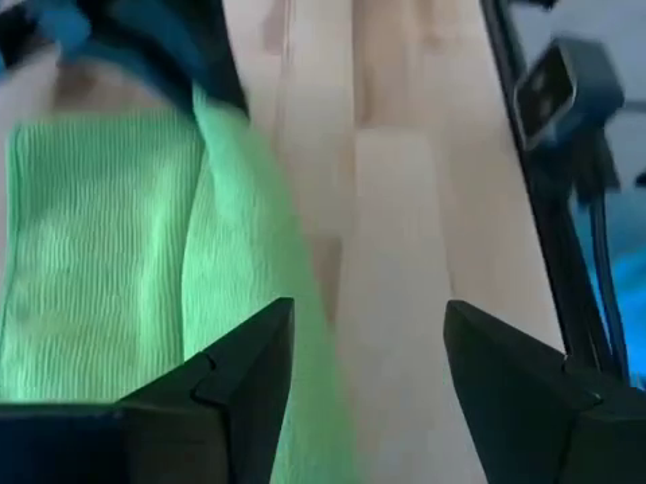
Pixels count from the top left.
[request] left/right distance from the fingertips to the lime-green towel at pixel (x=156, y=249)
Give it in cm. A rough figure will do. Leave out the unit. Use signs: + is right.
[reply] -9
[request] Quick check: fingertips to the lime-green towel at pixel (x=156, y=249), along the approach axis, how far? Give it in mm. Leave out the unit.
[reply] 86
